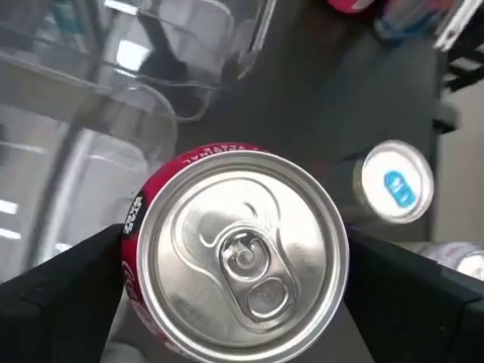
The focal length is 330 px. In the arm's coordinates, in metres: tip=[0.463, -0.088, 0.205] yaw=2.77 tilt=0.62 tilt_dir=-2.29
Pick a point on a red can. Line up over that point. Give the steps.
Red can: at (235, 250)
Spot straight below the gripper: (230, 241)
Error right in the image ≈ -0.007 m
Error up in the image ≈ -0.003 m
Image right, in the arm's axes = (cos(yaw), sin(yaw)) = (cos(2.77), sin(2.77)) = (-0.932, 0.363)
Image up, in the arm's axes = (-sin(yaw), cos(yaw)) = (-0.363, -0.932)
Move = error right · image right + error up · image up = -0.007 · (-0.932, 0.363) + (-0.003) · (-0.363, -0.932) = (0.008, 0.000) m
Goal = tip + move = (0.463, -0.088) + (0.008, 0.000) = (0.471, -0.088) m
Length of the move = √(0.008² + 0.000²) = 0.008 m
Lined up before the move (within 0.02 m)? 0.008 < 0.02, so yes
